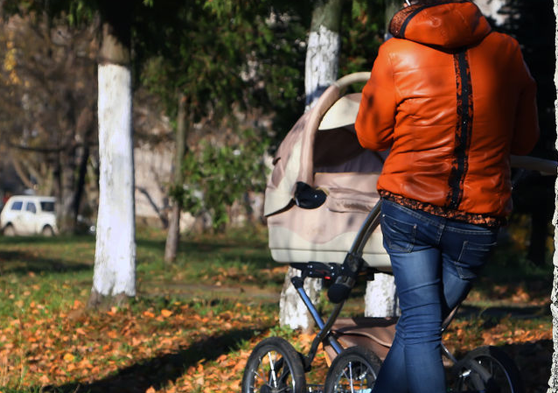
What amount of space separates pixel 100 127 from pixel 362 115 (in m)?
12.8

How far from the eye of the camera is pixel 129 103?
20408 millimetres

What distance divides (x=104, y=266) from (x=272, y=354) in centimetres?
969

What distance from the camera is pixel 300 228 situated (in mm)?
9703

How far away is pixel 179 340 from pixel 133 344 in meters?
0.50

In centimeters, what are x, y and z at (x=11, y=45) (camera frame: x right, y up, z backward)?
(-851, 479, -5937)

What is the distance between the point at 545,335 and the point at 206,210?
1576cm

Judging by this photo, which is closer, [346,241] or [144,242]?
[346,241]

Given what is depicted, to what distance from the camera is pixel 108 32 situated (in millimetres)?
20276

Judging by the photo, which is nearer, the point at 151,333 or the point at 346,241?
the point at 346,241

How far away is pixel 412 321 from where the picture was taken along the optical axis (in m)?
7.88

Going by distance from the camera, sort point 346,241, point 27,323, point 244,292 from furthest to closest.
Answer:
1. point 244,292
2. point 27,323
3. point 346,241

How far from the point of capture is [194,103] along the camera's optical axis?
1316 inches

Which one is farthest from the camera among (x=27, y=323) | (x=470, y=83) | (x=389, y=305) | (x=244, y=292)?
(x=244, y=292)

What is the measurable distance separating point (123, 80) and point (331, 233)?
1116 cm

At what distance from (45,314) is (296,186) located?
12.2m

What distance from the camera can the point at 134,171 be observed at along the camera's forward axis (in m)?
20.7

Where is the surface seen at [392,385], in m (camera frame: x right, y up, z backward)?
(0.50, -0.83, -8.18)

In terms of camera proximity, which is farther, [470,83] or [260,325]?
[260,325]

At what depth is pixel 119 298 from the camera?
20284mm

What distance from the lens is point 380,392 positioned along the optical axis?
8.24 metres

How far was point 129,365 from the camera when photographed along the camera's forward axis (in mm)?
16141

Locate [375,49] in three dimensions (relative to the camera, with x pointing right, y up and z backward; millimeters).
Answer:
(1365, 2076, -26390)
